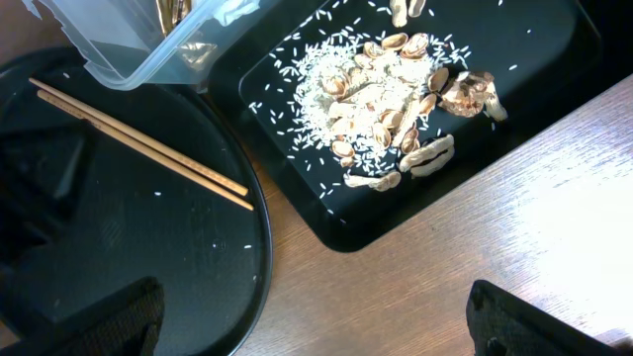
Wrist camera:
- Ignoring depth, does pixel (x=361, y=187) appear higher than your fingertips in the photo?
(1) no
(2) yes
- 2
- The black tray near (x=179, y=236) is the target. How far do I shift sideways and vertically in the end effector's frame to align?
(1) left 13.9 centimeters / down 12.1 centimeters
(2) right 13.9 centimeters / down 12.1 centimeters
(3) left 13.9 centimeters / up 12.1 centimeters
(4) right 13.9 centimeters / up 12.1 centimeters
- 1
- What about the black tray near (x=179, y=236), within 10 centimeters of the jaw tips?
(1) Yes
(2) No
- 2
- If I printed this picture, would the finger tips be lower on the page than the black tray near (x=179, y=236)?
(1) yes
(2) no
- 1
